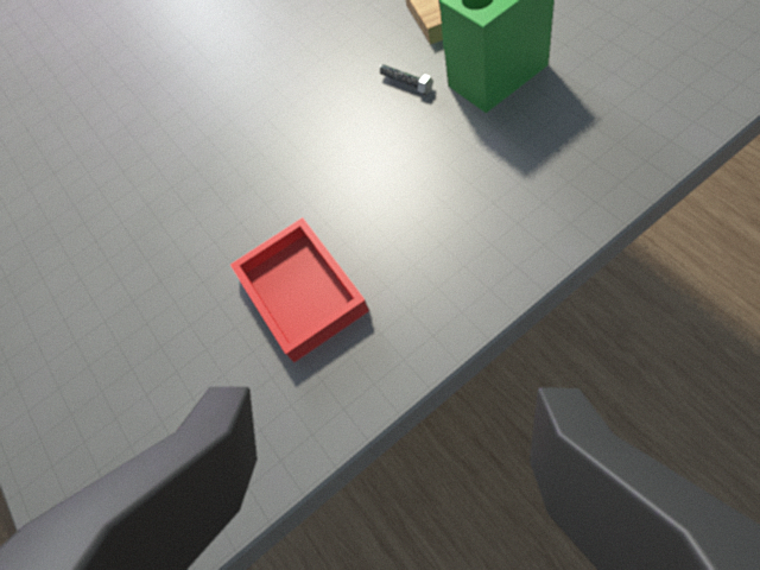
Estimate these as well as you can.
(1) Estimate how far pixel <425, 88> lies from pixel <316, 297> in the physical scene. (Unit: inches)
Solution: around 7.1 in
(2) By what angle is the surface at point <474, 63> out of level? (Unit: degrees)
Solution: around 90 deg
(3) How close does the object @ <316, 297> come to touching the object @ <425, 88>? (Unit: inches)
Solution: around 5.3 in
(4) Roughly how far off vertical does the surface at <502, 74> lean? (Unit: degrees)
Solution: around 0 deg
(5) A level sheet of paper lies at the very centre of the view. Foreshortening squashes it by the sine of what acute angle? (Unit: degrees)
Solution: around 60 deg
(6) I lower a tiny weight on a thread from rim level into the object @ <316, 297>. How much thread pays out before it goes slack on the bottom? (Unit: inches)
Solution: around 0.4 in
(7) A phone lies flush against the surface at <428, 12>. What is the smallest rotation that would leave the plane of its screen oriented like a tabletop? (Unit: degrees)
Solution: around 1 deg
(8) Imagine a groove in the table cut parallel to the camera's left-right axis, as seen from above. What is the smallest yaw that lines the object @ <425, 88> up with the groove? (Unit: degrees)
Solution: around 36 deg
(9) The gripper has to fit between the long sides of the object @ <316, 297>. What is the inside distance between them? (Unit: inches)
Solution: around 1.9 in
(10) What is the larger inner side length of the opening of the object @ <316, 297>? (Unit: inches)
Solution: around 2.7 in
